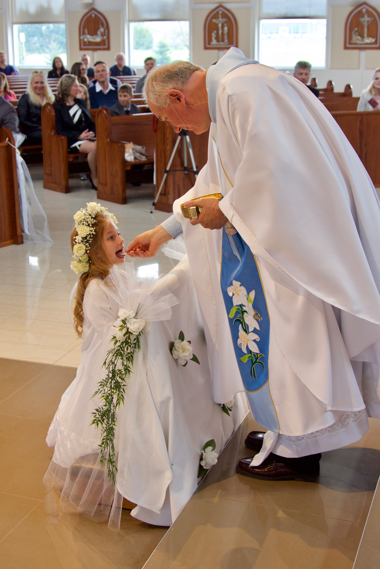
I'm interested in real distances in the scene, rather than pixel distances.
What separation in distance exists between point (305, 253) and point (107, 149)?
5.92m

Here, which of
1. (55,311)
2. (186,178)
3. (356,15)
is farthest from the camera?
(356,15)

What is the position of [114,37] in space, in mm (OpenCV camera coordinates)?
(-2082, -6871, 15508)

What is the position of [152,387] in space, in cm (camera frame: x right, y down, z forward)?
(-12, 35, 187)

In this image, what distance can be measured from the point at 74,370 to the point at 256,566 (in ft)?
5.50

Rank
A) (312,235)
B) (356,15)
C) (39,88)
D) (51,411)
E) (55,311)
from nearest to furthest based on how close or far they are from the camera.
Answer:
(312,235)
(51,411)
(55,311)
(39,88)
(356,15)

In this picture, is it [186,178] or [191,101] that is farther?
[186,178]

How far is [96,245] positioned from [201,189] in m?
0.47

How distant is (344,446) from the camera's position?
204 cm

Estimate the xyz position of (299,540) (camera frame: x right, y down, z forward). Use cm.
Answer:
(33, 78, 170)

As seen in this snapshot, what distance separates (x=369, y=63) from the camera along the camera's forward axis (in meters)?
14.8

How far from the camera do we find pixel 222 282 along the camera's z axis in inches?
79.7

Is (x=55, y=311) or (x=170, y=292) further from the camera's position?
(x=55, y=311)

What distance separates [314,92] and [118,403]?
7084mm

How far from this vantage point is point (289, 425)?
189 centimetres

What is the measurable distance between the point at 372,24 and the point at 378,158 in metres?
8.80

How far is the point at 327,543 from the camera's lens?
1686 millimetres

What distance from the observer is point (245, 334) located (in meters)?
1.97

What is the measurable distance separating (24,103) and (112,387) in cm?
737

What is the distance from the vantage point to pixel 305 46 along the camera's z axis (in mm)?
15344

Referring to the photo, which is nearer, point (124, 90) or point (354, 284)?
point (354, 284)

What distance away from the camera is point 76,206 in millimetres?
6828

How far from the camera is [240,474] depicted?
2051 millimetres
